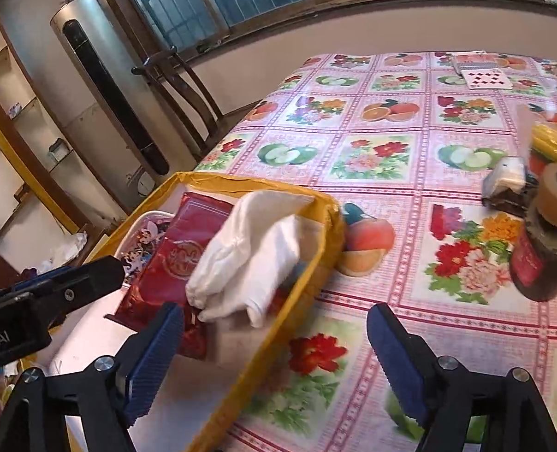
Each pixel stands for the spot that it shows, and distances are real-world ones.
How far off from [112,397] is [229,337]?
0.513ft

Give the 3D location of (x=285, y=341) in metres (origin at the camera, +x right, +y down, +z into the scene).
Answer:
(0.005, 0.081, 0.187)

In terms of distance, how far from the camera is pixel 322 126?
1.334 feet

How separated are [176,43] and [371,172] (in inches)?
84.35

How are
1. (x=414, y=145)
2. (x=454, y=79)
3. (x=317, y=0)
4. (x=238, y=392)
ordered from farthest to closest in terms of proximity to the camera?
(x=317, y=0) → (x=454, y=79) → (x=414, y=145) → (x=238, y=392)

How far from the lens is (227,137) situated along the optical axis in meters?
0.474

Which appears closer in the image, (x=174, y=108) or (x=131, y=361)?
(x=131, y=361)

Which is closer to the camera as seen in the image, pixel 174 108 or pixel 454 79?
pixel 454 79

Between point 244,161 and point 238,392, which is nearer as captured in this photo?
point 238,392

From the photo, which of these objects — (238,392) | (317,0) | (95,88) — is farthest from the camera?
(95,88)

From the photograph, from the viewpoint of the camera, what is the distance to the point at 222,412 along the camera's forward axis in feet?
0.457

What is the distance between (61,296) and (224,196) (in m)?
0.239

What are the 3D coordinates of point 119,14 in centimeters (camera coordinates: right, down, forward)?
(-111.4, -150.7, 135.0)

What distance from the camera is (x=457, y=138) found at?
0.280 meters

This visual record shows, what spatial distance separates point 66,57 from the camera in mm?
1262

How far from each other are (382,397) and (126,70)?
2.049 metres

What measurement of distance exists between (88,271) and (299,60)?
149.0cm

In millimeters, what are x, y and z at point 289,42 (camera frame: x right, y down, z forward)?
(59, -941, 1238)

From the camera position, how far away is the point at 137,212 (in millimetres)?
311

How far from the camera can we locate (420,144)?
0.299 m

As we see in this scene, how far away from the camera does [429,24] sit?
859mm

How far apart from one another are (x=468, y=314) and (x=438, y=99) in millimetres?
343

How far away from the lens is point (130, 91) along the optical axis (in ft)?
5.010
